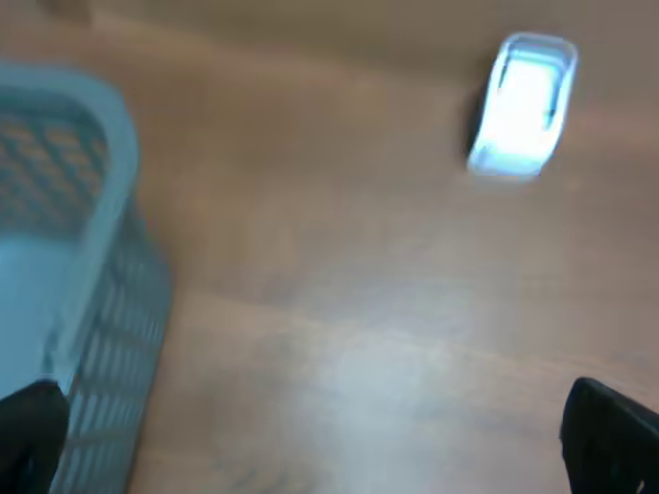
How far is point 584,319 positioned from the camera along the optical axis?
52.5cm

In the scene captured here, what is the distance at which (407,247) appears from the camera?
0.54 metres

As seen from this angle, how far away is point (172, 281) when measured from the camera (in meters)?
0.51

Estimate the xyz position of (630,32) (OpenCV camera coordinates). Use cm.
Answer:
(43.4, -31.1, 67.0)

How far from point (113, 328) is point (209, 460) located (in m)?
0.22

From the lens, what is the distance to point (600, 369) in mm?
505

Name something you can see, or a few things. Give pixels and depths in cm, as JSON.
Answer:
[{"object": "scanner", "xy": [523, 104], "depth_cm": 53.7}]

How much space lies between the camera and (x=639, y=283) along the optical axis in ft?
1.79

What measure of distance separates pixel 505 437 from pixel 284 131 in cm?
44.3

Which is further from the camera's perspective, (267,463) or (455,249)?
(455,249)

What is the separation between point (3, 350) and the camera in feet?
1.46

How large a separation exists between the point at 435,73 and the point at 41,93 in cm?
51.9

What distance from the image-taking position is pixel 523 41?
0.54m

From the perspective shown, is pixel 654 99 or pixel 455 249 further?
pixel 654 99

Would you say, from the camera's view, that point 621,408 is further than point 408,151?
No

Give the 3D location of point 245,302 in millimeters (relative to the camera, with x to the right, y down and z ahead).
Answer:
(-97, 63, 504)

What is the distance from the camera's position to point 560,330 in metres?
0.52

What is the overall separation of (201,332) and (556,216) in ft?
1.48
